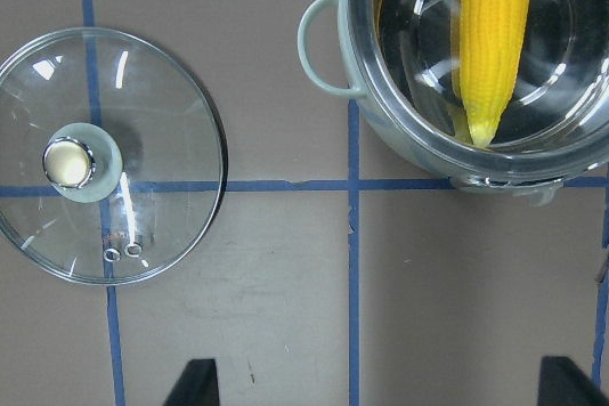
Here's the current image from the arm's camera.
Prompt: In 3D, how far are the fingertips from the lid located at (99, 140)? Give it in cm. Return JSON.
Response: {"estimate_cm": 39.8}

